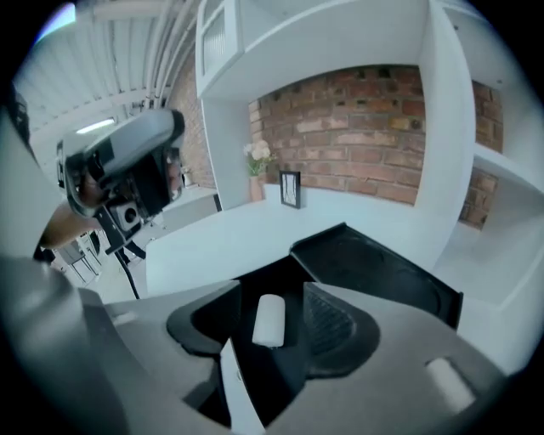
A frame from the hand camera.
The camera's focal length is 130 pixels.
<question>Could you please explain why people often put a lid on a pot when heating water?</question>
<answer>A lid keeps heat and steam in, so the water boils sooner.</answer>
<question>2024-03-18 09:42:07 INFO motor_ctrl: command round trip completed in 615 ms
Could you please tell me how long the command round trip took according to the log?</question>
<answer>The command round trip took 615 ms.</answer>
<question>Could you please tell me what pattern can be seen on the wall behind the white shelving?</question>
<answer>The wall has a pattern of reddish-brown bricks with lighter mortar lines.</answer>
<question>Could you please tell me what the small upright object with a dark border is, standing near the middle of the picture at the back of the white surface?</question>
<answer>A picture frame</answer>
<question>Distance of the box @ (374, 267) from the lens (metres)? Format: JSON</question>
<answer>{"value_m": 0.155}</answer>
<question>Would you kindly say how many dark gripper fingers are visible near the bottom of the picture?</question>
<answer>Two gripper fingers</answer>
